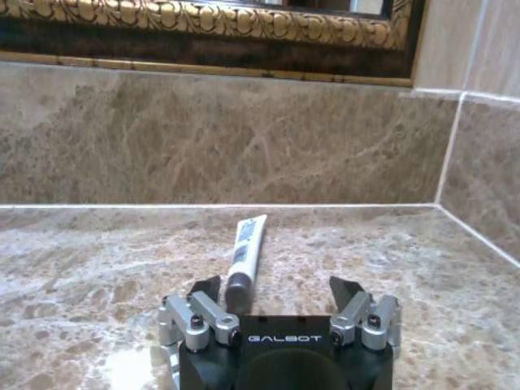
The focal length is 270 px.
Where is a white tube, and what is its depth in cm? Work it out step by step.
Pixel: (240, 276)
Endpoints: (233, 261), (257, 265)
Size in pixels = √((257 − 233)² + (265 − 261)²) = 24 px
Actual size ≈ 2.0 cm
Depth = focal length × actual size / size in pixels = 270 × 2.0 / 24 = 22.5 cm
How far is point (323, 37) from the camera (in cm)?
29.9
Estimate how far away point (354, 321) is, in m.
0.131
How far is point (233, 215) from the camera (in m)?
0.332
